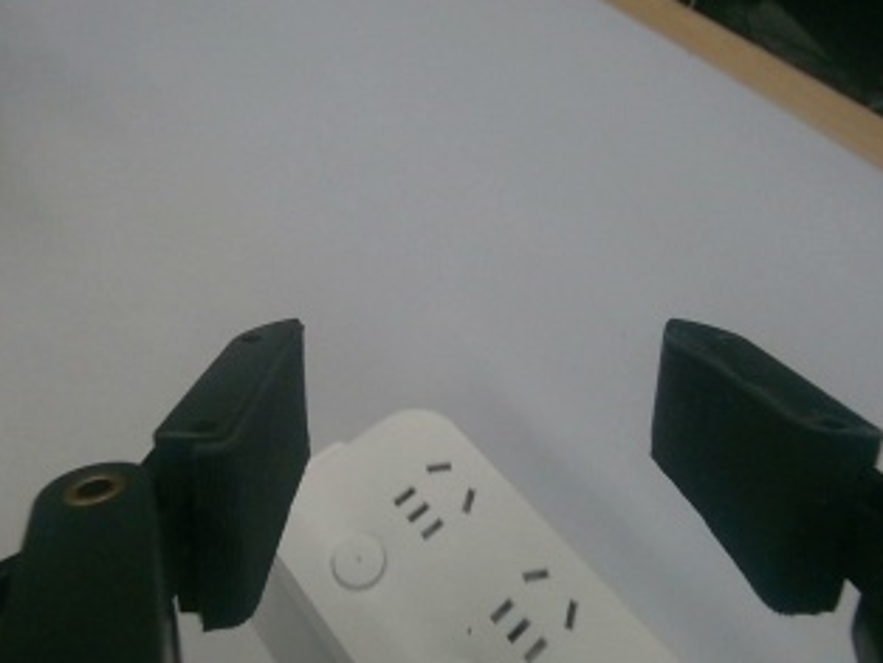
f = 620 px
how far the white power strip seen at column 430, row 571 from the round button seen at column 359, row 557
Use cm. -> Roughly 2.0 cm in a straight line.
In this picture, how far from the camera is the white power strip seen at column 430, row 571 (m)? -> The white power strip seen at column 430, row 571 sits about 0.172 m away.
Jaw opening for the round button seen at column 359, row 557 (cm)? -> That'd be about 1.4 cm.
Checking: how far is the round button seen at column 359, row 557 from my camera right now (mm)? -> Maybe 171 mm.
